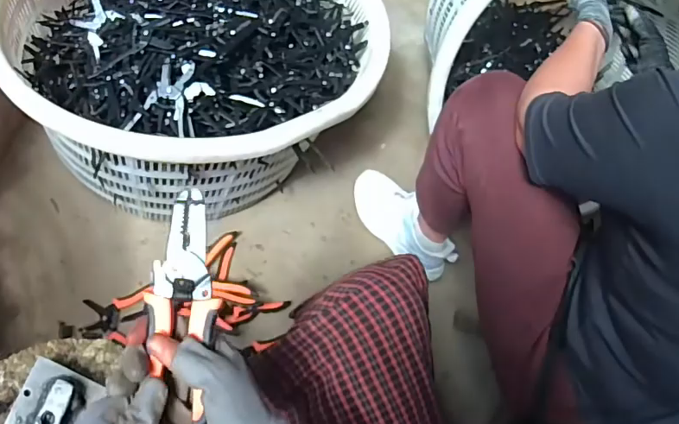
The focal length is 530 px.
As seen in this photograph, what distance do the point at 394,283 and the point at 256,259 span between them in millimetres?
469

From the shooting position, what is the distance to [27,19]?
2.603ft

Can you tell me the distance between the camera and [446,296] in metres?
1.00

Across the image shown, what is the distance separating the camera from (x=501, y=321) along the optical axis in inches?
25.79

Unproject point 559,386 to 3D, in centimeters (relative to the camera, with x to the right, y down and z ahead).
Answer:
(27.5, 20.2, 58.1)

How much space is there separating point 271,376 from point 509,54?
0.91 metres

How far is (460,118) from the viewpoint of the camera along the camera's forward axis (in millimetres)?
670

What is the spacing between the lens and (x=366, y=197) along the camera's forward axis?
1.04m

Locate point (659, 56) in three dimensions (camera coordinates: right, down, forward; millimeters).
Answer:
(464, -215, 631)

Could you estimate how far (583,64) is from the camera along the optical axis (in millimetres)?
608

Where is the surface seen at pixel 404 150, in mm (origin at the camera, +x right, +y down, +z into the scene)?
(142, -132, 1143)

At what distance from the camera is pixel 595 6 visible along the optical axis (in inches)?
25.01

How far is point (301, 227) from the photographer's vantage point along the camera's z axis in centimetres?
101.1

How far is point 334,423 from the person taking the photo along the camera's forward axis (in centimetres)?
47.5
